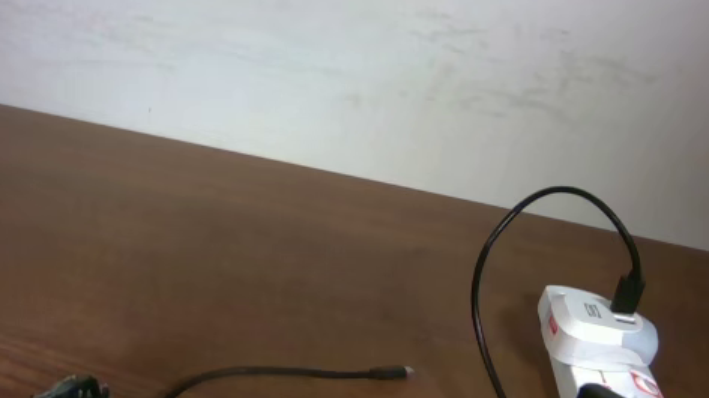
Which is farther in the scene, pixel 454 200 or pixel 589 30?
pixel 454 200

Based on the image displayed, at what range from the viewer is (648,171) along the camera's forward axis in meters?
0.581

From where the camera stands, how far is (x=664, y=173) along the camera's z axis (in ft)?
1.900

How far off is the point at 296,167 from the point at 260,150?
0.175ft

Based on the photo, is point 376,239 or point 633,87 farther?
point 633,87

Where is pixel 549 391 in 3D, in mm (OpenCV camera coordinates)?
(140, 138, 346)

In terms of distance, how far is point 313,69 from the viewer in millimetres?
590

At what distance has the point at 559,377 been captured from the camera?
34.3 cm

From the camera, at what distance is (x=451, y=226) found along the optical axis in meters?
0.555

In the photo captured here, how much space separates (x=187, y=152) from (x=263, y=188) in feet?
0.427

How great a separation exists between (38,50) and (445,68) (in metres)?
0.520

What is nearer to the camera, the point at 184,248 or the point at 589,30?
the point at 184,248

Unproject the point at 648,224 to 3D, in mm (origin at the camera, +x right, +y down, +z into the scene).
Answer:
(361, 32, 605)

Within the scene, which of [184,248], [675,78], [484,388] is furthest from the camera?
[675,78]

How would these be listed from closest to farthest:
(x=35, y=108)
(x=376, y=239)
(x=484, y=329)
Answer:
(x=484, y=329) < (x=376, y=239) < (x=35, y=108)

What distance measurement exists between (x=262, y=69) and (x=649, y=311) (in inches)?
19.40

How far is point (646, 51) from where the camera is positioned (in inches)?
20.94

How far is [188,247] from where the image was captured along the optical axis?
435 mm

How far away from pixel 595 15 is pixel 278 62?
0.351 meters

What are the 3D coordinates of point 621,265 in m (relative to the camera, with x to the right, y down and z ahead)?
(0.294, 0.073, 0.540)

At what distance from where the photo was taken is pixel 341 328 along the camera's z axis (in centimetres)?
37.0

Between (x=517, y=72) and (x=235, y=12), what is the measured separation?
331 mm

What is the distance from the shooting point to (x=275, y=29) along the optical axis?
578mm
